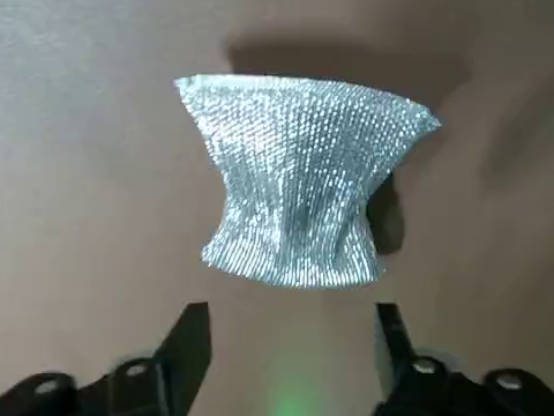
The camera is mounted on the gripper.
the sponge at 302,180 less than 10 cm from the end effector fingertips
(yes/no)
=> yes
